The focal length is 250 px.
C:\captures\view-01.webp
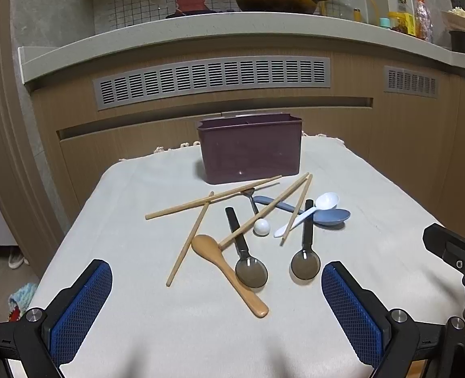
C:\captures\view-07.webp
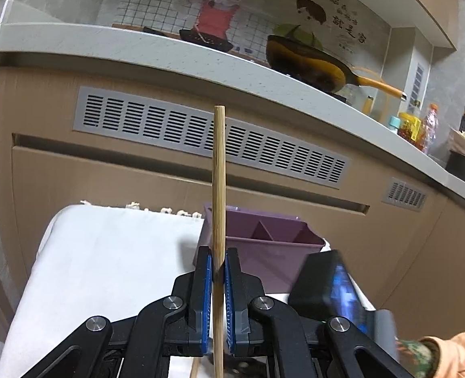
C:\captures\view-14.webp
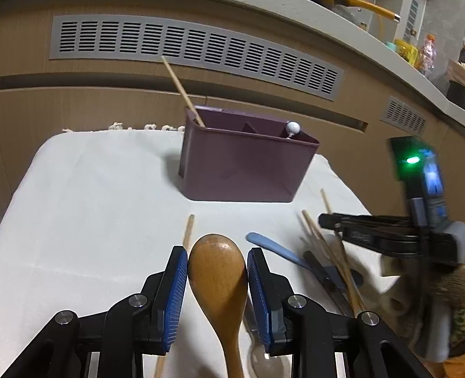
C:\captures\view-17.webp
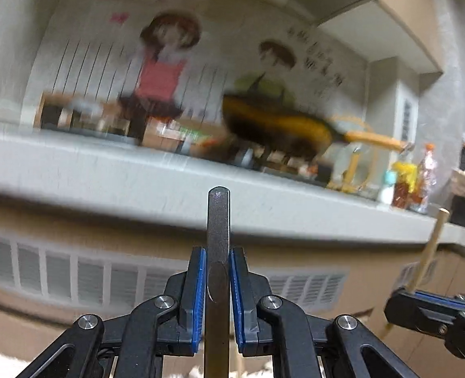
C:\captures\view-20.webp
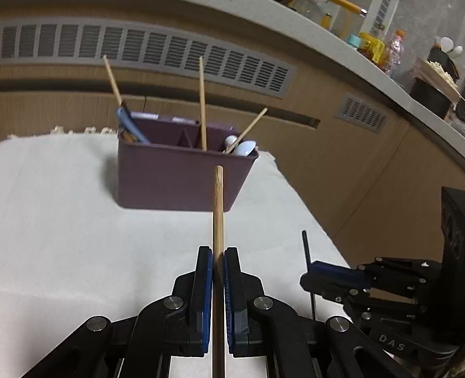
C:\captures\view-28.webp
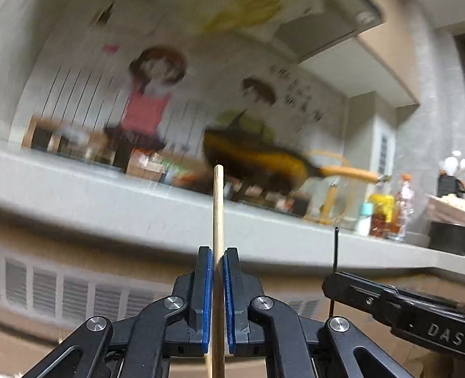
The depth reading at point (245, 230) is 10.4 in.
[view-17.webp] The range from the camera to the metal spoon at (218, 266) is 4.3 in.
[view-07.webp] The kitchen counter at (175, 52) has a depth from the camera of 13.4 in.
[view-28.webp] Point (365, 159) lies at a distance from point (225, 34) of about 32.0 in.
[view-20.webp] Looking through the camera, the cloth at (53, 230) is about 9.5 in away.
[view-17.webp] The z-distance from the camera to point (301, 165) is 22.5 in.
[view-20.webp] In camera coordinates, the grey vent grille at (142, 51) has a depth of 13.6 in.
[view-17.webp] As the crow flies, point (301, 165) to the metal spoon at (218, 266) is 19.6 in.
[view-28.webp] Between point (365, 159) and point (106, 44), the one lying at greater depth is point (365, 159).
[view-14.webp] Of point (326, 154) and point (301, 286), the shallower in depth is point (301, 286).
